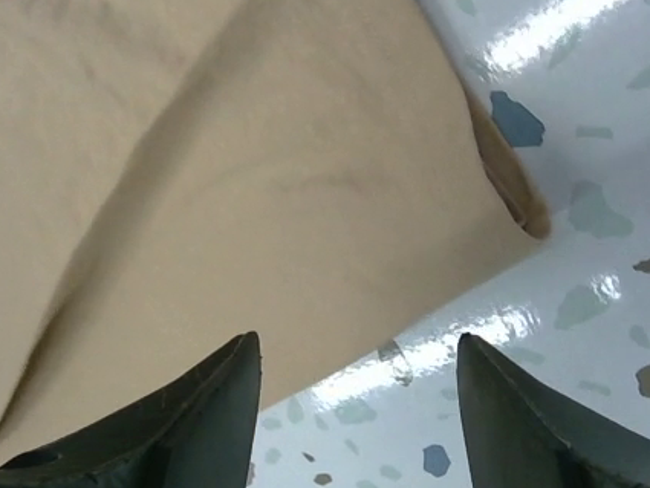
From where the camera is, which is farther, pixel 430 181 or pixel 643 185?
pixel 430 181

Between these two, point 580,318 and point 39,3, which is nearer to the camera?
point 580,318

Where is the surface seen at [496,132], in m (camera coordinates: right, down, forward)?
(0.055, -0.036, 0.191)

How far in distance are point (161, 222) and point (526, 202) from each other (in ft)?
0.52

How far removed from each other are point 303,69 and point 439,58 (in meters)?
0.05

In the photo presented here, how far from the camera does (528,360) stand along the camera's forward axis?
0.21 metres

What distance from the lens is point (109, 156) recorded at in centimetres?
27.6

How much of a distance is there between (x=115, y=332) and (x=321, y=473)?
4.98 inches

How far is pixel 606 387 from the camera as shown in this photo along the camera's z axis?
197 mm

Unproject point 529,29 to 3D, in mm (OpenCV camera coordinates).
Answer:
(61, -64, 178)

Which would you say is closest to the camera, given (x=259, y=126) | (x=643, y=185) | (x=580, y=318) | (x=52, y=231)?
(x=643, y=185)

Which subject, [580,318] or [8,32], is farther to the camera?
[8,32]

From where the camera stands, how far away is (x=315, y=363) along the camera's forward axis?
0.833 feet

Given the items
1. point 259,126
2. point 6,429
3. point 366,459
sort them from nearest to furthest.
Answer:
point 259,126 → point 366,459 → point 6,429

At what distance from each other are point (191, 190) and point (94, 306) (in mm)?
98

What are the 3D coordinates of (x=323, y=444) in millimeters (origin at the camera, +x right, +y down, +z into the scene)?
(-1, 90, 266)

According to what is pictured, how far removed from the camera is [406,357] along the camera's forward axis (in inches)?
9.13

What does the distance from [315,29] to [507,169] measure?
0.08 metres

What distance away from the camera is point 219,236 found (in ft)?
0.85

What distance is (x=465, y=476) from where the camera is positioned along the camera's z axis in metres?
0.23

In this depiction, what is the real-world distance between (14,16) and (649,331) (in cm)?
28.8

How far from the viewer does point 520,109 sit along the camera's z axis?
18.6 centimetres

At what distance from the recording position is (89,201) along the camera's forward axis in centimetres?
29.0
